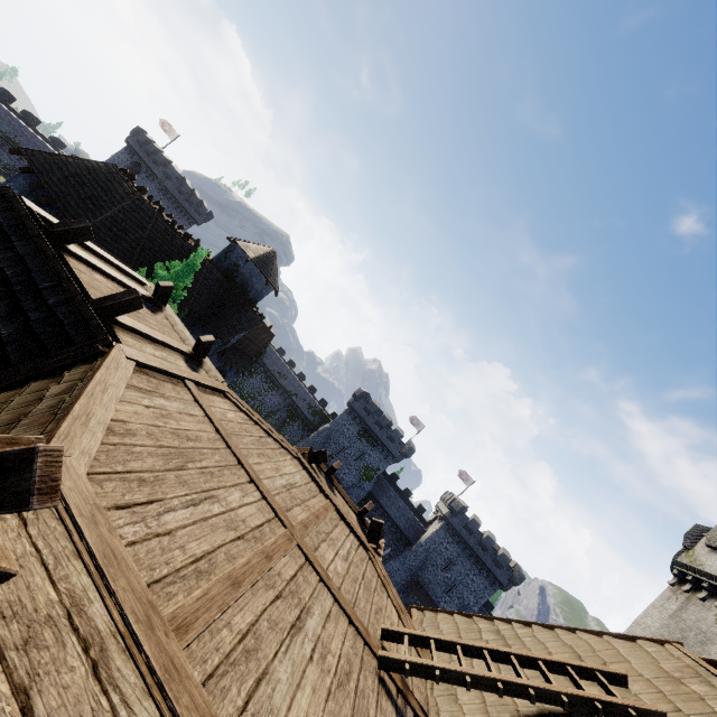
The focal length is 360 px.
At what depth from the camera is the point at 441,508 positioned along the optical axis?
171 feet

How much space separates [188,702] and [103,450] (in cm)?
188

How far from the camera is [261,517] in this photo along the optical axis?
445 centimetres

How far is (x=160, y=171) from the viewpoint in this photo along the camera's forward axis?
170 feet

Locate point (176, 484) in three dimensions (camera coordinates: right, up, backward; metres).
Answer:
(-1.74, -1.21, -3.43)

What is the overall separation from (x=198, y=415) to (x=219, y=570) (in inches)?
99.6

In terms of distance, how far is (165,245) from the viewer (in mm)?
22797

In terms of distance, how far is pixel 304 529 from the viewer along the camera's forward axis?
525 cm

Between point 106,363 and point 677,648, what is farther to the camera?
point 677,648

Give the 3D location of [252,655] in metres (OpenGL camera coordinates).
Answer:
(-0.79, -2.23, -2.69)

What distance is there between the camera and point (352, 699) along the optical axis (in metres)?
3.34

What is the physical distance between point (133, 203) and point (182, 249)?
459cm

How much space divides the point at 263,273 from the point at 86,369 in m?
28.9

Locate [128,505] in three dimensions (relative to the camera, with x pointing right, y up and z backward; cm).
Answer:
(-176, -113, -275)

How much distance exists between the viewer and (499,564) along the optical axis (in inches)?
1746

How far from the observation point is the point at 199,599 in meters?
2.60

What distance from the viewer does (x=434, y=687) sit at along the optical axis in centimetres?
498

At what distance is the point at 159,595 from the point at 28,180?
2541 centimetres

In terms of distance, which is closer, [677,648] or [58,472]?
[58,472]

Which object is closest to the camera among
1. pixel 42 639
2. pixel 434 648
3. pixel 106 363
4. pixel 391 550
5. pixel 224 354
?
pixel 42 639

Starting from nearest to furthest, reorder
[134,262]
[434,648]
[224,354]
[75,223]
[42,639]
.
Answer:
[42,639] → [434,648] → [75,223] → [134,262] → [224,354]

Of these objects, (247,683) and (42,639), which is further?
(247,683)

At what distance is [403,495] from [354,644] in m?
53.6
